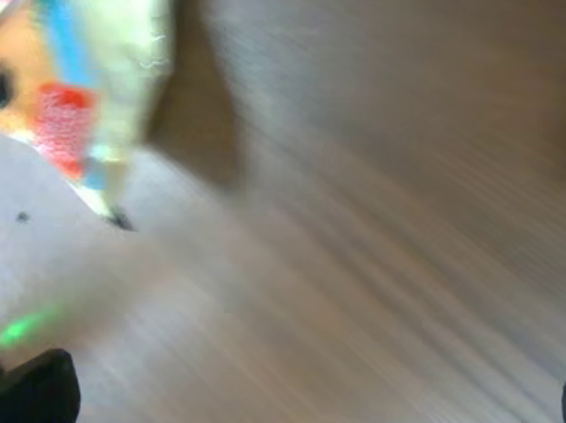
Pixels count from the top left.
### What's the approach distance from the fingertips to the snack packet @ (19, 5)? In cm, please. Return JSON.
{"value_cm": 9.7}

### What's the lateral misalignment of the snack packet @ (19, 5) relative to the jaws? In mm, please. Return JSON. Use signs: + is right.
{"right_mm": -96}

